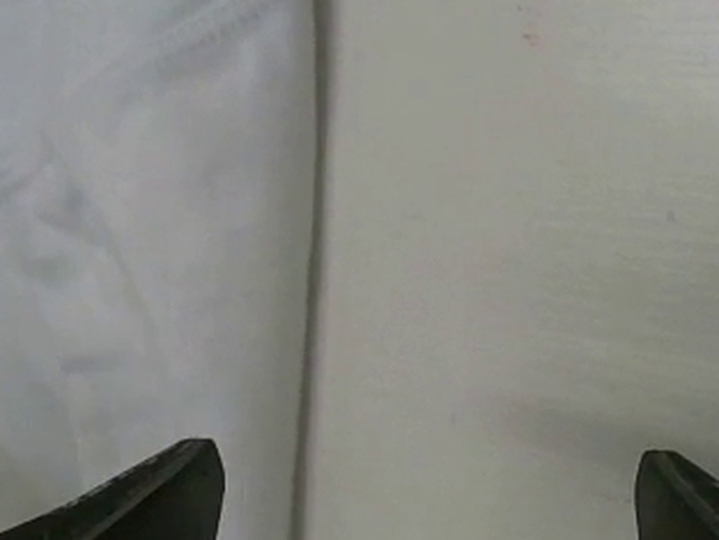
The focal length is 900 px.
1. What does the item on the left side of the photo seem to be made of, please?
White fabric
2. What's the distance to point [24, 10] from the camera position?
Approximately 34.8 cm.
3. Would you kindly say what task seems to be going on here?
The robot seems to be handling a piece of cloth laid on a flat surface, perhaps to fold it.
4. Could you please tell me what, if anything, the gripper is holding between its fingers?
Nothing
